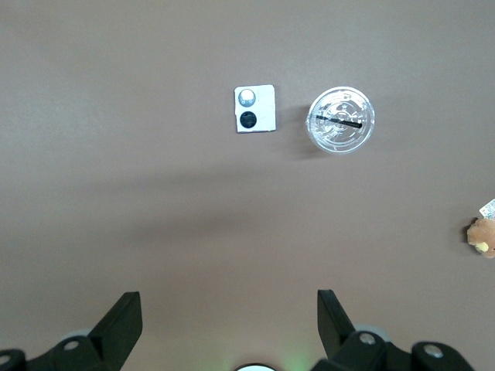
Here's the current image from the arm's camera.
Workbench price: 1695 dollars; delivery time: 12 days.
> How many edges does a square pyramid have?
Eight edges
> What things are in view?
There is a small white rectangular object, a clear round plastic item, part of a brown object with a tag, and black gripper fingers.
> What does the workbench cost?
The workbench costs 1695 dollars.
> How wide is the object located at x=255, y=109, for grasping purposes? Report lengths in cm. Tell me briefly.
Best guess: 7.6 centimetres.
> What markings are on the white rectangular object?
It has two round spots, one silvery and one black.
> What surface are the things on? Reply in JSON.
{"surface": "plain, smooth greyish-brown surface"}
